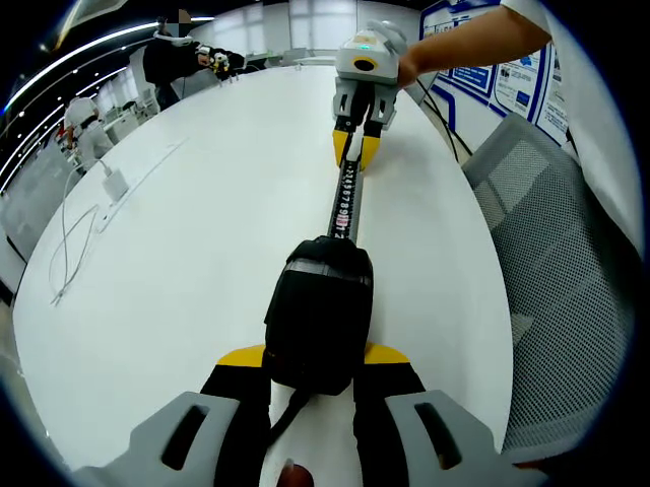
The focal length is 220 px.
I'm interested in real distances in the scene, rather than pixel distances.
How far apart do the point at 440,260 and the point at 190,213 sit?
0.291 meters

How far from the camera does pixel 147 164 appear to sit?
1.100 ft

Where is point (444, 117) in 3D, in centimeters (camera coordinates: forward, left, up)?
(234.3, -183.6, 191.0)

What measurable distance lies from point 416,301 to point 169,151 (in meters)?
0.530

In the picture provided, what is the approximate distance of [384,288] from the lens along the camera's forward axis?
6.88 inches

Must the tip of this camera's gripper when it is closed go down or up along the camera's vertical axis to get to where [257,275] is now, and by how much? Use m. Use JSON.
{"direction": "up", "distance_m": 0.033}

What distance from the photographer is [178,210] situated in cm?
23.7

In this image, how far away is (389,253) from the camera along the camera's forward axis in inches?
7.72

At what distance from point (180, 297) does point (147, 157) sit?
43.1 centimetres

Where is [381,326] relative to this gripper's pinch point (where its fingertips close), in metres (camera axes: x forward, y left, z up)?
(0.039, -0.045, -0.003)

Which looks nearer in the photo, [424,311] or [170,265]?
[424,311]

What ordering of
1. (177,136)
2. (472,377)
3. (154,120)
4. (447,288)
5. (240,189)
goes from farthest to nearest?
(154,120) → (177,136) → (240,189) → (447,288) → (472,377)

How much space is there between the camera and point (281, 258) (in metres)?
0.194

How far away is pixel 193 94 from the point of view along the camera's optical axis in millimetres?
854

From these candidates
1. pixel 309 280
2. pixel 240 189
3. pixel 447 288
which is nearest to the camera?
pixel 309 280

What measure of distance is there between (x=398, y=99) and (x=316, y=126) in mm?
407

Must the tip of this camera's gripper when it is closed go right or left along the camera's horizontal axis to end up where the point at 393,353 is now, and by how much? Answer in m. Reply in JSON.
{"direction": "right", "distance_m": 0.032}

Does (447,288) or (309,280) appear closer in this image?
(309,280)

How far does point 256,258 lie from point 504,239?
32.3 centimetres

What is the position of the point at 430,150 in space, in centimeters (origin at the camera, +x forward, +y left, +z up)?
(32.9, -20.3, 17.7)

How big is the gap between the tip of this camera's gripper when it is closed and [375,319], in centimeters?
5.9

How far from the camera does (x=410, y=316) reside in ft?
0.521

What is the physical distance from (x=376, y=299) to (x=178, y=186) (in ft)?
1.035

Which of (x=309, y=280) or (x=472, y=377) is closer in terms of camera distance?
(x=309, y=280)

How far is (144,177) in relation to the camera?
0.304 metres

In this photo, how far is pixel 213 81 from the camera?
972 millimetres

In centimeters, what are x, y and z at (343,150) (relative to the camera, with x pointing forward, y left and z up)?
(25.6, -3.1, 12.4)
